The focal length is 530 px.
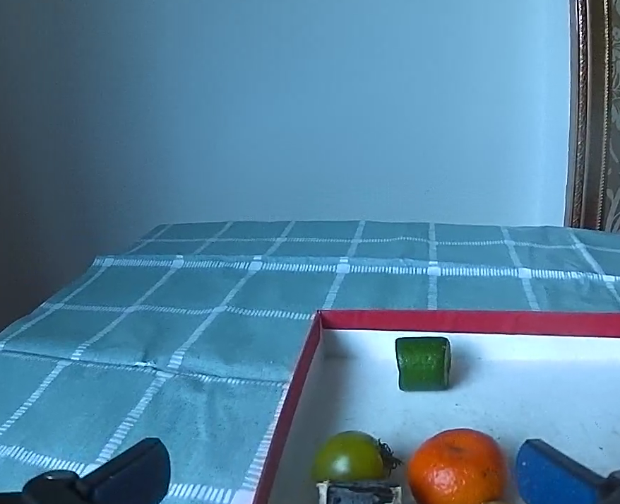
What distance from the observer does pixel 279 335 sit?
1.306 ft

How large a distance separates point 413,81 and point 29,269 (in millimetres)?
748

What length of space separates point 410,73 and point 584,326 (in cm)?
60.4

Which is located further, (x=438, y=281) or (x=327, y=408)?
(x=438, y=281)

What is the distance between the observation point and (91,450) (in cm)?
27.0

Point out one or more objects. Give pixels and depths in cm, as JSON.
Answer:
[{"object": "checked tabletop", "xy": [147, 348], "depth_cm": 38.2}, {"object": "green tomato", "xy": [349, 456], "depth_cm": 21.6}]

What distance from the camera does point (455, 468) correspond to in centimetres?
20.1

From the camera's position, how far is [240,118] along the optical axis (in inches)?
32.78

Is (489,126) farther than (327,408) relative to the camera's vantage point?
Yes

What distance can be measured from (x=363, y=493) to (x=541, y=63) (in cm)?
85.1

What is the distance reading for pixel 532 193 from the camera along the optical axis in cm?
88.7

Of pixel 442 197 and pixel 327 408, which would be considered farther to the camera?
pixel 442 197

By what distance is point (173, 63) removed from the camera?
2.626ft

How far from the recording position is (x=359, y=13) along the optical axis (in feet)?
2.584

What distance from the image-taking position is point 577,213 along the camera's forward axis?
2.682ft

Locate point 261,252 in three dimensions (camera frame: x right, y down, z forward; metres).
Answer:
(-0.054, 0.000, 0.591)

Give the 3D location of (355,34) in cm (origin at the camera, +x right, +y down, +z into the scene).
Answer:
(6.8, -35.2, 79.9)

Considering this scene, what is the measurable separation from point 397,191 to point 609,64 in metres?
0.436
